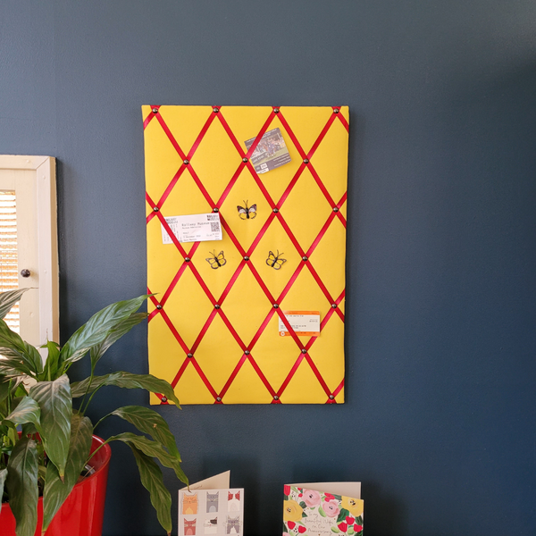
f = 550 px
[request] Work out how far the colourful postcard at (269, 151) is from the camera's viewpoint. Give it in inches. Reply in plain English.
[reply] About 44 inches.
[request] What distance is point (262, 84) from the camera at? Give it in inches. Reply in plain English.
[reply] It's about 44 inches away.
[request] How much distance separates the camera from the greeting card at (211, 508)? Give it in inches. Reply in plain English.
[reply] Depth: 43 inches.
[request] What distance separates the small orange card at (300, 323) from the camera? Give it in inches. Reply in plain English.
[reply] 45 inches from the camera.
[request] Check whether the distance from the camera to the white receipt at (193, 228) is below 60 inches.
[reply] Yes.
